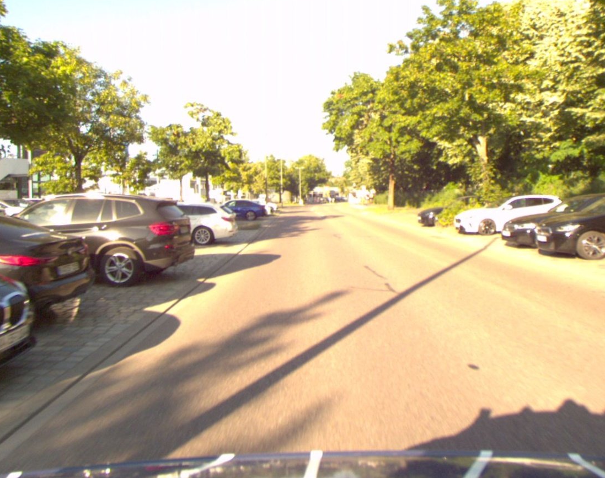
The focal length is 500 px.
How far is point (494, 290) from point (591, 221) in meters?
4.79

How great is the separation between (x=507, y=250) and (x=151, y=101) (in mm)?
17099

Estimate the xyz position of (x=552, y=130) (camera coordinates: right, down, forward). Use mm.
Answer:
(13075, -5637, 25422)

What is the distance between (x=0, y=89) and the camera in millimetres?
15793

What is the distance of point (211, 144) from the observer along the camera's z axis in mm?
25266

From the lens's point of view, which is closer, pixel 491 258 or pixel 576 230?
pixel 576 230

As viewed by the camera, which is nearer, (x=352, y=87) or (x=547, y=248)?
(x=547, y=248)

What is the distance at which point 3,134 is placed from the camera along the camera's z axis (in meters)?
14.4

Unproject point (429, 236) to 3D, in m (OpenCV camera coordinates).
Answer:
(5.35, -0.13, 20.82)

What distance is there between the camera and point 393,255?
45.2 feet

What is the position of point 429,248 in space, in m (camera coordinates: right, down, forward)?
(4.11, 0.27, 16.08)

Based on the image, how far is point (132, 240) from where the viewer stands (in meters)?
8.81

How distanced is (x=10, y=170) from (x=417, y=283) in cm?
3745

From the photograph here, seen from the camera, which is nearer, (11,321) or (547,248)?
(11,321)

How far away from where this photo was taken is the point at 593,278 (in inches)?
388

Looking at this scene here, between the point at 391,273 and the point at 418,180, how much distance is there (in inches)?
1817

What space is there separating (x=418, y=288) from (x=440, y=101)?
16288 millimetres

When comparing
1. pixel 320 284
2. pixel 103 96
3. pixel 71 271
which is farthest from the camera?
pixel 103 96

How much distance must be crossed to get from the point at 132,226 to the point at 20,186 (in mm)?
37692

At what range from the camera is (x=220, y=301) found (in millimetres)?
8413

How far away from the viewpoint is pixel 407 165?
1900 inches

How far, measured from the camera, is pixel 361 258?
519 inches

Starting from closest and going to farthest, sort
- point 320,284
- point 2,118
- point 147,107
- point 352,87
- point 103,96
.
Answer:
point 320,284 → point 2,118 → point 103,96 → point 147,107 → point 352,87
